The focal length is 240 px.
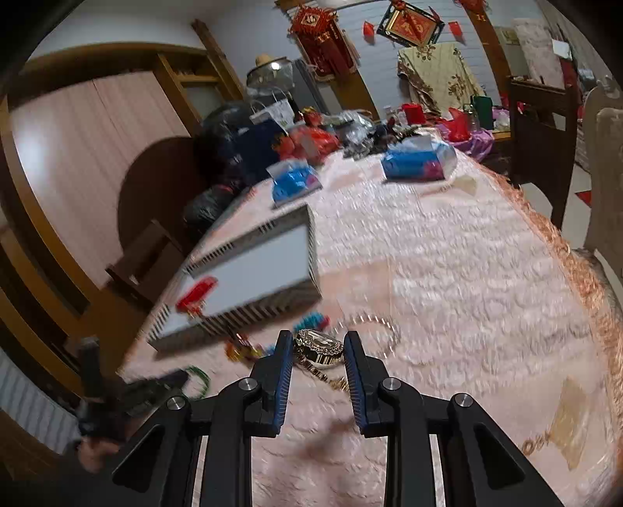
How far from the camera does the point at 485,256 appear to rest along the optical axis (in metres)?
0.21

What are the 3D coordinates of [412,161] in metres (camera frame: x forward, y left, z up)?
(0.385, -0.185, 0.216)

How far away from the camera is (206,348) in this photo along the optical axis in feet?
1.04

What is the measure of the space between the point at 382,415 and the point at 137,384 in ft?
1.15

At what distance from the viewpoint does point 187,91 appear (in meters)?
1.45

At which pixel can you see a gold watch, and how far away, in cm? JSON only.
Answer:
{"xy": [319, 347], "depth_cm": 13.0}

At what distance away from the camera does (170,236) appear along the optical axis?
1053 mm

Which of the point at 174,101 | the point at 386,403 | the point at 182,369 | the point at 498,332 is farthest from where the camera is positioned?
the point at 174,101

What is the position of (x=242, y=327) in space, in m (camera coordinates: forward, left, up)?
(0.314, 0.097, -0.069)

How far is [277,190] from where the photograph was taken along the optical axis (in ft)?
2.00

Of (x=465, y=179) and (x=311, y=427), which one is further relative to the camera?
(x=465, y=179)

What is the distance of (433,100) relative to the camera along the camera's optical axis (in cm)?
188.4

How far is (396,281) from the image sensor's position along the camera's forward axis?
254 mm

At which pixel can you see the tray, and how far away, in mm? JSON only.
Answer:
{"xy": [273, 308], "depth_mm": 292}

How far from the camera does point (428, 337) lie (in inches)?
7.47

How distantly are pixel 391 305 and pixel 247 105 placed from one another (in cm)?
167.2

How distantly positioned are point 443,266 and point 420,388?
13.8 cm

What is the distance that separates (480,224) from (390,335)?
0.19m

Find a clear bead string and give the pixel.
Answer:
[374, 332]

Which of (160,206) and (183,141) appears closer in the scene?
(160,206)
